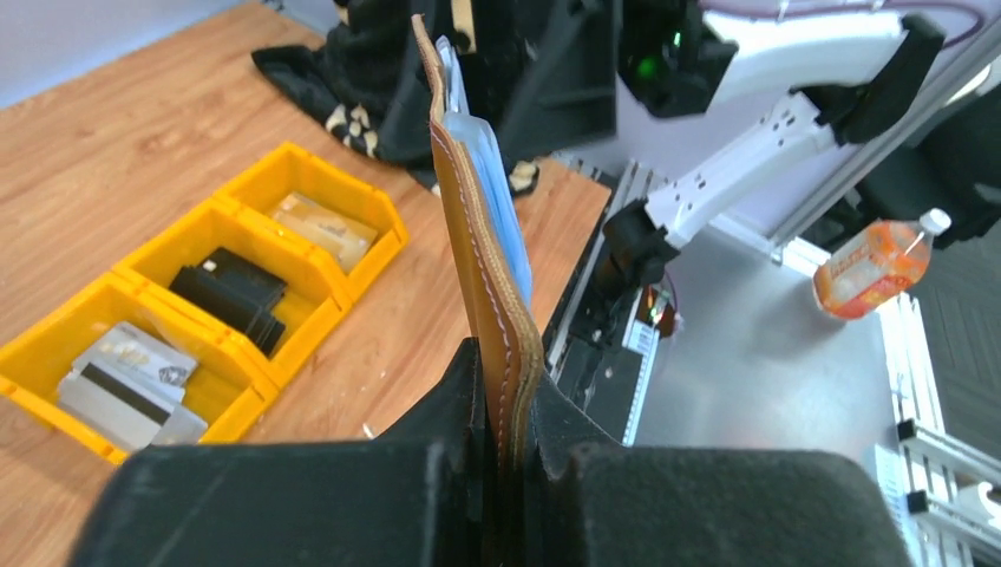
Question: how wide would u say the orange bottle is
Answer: 10.1 centimetres

